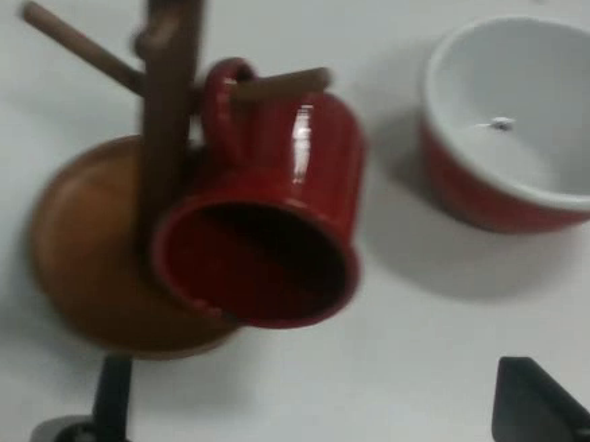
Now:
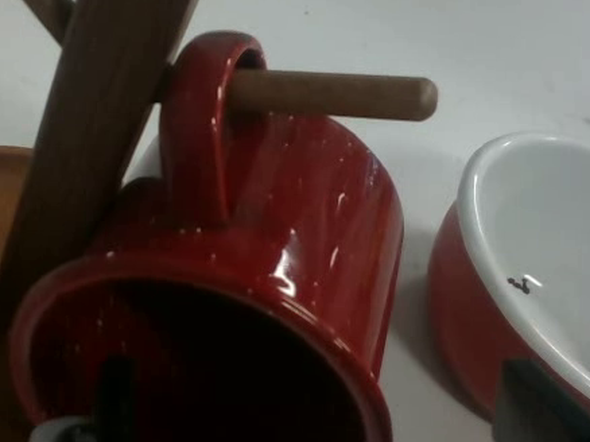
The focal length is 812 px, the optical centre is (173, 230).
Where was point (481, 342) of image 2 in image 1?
[450, 180]
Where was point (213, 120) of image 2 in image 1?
[226, 115]
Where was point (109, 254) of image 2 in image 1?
[190, 195]
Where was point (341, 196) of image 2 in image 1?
[307, 129]
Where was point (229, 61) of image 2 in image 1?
[228, 80]
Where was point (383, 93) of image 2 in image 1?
[301, 81]
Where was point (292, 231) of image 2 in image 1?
[281, 158]
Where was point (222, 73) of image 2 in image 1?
[221, 91]
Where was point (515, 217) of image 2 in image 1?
[478, 82]
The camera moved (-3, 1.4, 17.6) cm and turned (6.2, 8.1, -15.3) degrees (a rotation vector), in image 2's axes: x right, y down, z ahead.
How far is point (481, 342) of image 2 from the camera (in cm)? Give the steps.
Match in image 1: (450, 180)
Lens distortion: small
Corrected for the turn = (450, 180) rotated by (-6.2, -8.1, 15.3) degrees = (321, 325)
Parallax in x = 321 − 481 = -160 px
Pixels from centre = 321 − 173 = 148 px
Depth = (focal length × move right − pixels from centre × move ahead) / parallax = (812 × (-3) − 148 × 17.6) / (-160) = (-2436 − 2604.8) / (-160) = -5040.8 / (-160) = 31.5 cm
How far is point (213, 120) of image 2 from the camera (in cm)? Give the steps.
Match in image 1: (226, 115)
Lens distortion: small
Corrected for the turn = (226, 115) rotated by (-6.2, -8.1, 15.3) degrees = (129, 205)
Parallax in y = 205 − 120 = 85 px
Pixels from centre = 205 − 230 = -25 px
Depth = (focal length × move down − pixels from centre × move ahead) / parallax = (812 × 1.4 − (-25) × 17.6) / 85 = (1136.8 − (-440)) / 85 = 1576.8 / 85 = 18.6 cm
